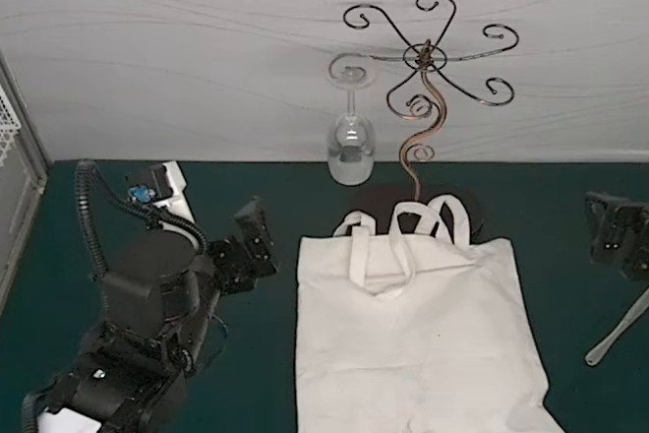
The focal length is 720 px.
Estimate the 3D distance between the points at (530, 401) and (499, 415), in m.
0.054
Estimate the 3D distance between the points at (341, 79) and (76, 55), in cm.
46.0
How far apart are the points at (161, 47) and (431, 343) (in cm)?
60.2
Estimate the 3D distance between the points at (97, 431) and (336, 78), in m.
0.516
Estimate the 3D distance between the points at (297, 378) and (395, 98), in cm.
38.6
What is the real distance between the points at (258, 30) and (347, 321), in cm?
46.3
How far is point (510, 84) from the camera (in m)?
0.883
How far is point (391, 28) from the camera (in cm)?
95.7
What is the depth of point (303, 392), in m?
0.934
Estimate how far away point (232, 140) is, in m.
1.213
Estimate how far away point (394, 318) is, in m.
1.007
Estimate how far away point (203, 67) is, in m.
1.092
